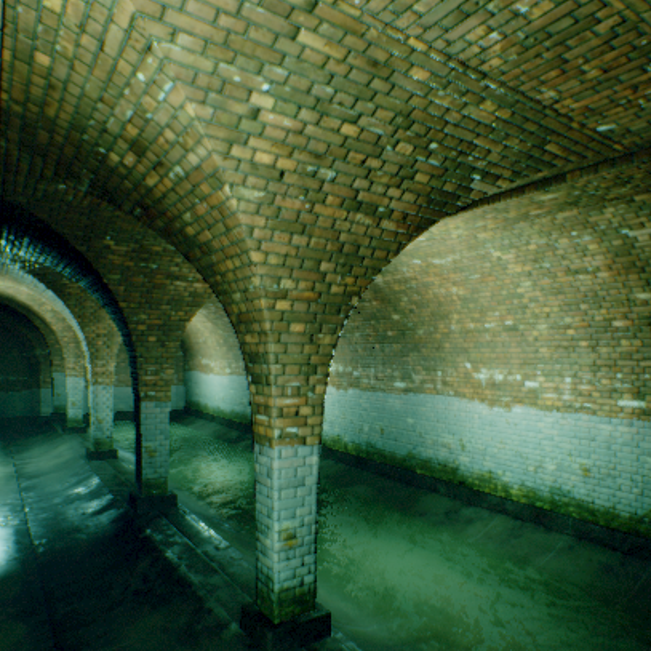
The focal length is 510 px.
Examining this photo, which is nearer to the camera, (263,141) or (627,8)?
(627,8)

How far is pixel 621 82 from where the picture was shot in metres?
3.21

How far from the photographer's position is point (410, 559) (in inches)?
292

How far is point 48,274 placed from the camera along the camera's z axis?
11.5 metres

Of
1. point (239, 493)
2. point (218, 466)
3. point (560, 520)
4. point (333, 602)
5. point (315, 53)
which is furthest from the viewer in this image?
point (218, 466)

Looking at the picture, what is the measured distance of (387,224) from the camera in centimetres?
436

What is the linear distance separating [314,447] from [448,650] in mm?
2539

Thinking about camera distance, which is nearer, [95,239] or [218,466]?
[95,239]

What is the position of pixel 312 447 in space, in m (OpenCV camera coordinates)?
(-0.10, 1.12, 4.63)

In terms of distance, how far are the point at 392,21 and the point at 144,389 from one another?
23.9 ft

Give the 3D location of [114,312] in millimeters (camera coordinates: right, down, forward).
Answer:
(-3387, -150, 8949)

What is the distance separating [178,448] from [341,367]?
744 cm

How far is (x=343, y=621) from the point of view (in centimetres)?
513

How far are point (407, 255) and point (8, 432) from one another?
18058mm

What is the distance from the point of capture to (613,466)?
663 cm

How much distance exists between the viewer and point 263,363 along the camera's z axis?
14.9 ft

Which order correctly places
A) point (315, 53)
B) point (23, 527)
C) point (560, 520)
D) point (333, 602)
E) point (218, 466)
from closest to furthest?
point (315, 53) < point (333, 602) < point (560, 520) < point (23, 527) < point (218, 466)

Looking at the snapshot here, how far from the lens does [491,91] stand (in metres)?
3.41

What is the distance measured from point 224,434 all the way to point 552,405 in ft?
42.8

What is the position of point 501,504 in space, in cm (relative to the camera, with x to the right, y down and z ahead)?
(301, 306, 814)

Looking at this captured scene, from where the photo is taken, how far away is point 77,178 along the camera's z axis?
512cm

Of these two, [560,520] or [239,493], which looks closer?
[560,520]

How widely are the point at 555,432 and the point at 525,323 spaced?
1766mm
